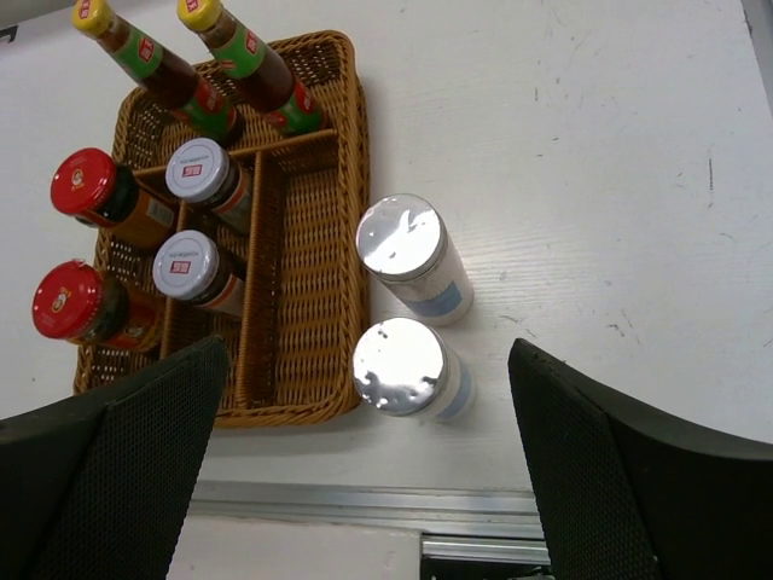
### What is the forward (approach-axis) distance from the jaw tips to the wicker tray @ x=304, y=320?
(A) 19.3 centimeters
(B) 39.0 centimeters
A

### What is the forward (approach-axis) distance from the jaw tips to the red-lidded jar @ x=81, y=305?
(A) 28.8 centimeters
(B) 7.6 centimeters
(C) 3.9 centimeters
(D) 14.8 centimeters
D

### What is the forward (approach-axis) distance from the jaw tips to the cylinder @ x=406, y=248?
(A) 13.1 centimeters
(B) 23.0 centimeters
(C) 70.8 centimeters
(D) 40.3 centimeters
A

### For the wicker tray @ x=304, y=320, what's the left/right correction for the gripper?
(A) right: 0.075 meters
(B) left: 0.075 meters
B

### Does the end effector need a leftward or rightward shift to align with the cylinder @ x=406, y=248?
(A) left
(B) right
B

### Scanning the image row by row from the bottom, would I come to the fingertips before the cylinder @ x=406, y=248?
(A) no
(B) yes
B

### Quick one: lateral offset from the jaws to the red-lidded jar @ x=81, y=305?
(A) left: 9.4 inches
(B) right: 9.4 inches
A

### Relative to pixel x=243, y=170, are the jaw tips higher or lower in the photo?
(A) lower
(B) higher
A

